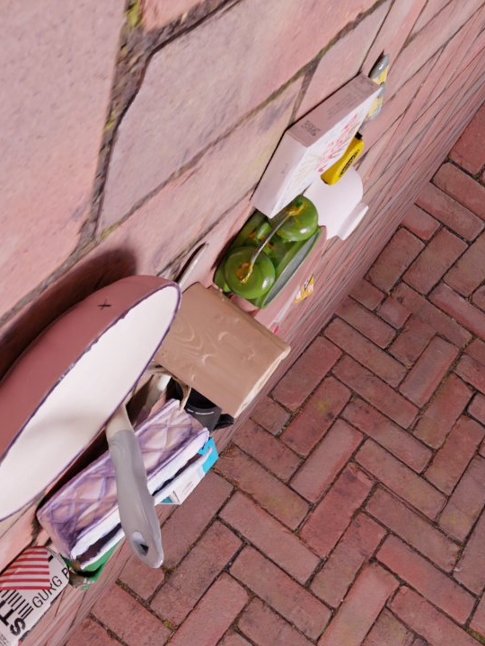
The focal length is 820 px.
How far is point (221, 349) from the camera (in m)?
0.74
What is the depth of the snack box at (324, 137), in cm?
74.6
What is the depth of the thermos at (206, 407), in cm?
109.8
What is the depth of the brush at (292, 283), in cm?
91.8
